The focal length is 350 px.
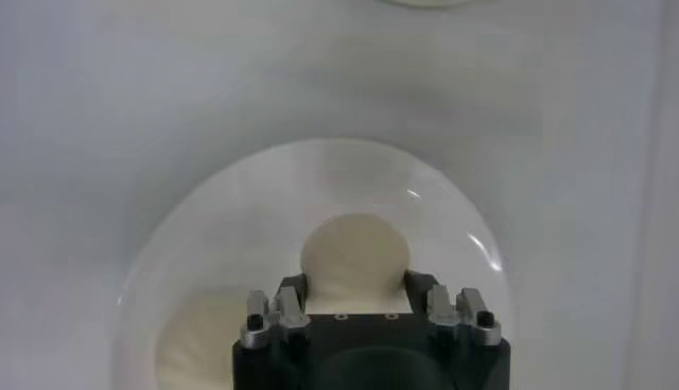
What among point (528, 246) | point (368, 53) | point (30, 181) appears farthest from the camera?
point (528, 246)

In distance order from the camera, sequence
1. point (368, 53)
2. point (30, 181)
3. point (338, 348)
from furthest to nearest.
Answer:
point (368, 53), point (30, 181), point (338, 348)

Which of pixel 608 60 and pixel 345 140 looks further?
pixel 608 60

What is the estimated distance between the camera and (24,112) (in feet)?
0.761

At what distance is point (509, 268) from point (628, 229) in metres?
0.153

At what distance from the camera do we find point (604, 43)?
350mm

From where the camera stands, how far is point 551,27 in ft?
1.095

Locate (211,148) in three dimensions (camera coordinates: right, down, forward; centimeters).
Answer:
(-9.8, -3.9, 26.2)

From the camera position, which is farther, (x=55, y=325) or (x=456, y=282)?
(x=456, y=282)

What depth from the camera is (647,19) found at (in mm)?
362

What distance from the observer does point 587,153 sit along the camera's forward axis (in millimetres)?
349

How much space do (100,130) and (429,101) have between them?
10.09 inches

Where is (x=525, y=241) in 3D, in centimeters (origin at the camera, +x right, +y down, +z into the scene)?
(17.6, 3.8, 33.4)

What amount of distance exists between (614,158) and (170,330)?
0.442m

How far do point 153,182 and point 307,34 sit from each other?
0.164 metres

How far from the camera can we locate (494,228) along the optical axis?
1.065 feet

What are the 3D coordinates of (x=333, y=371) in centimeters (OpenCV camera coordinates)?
(-0.3, 6.4, 13.2)

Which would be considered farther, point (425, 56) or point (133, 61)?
point (425, 56)

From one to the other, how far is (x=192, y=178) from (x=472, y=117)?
0.244 metres

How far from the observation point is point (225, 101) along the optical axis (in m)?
0.263

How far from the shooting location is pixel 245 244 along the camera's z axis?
0.263 metres

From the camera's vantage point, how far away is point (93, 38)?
0.791ft

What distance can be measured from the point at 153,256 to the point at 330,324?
148 millimetres
